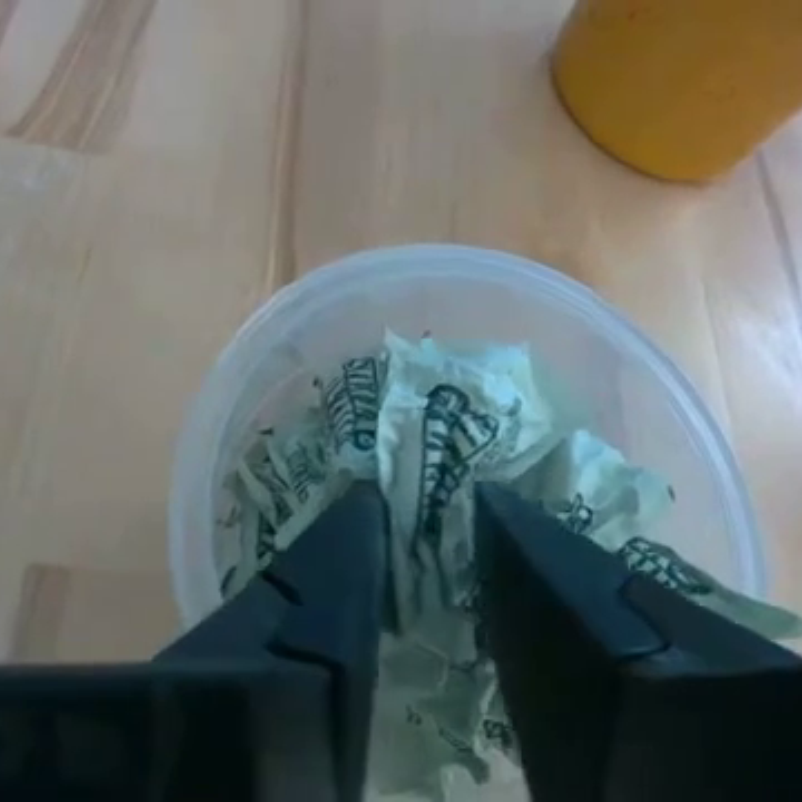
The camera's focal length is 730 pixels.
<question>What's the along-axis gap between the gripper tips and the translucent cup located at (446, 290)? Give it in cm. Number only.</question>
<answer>4.4</answer>
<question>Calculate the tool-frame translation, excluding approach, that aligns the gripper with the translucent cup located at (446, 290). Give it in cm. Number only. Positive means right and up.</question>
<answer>(0.3, 2.5)</answer>
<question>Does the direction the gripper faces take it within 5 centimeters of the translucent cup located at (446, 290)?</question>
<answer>yep</answer>
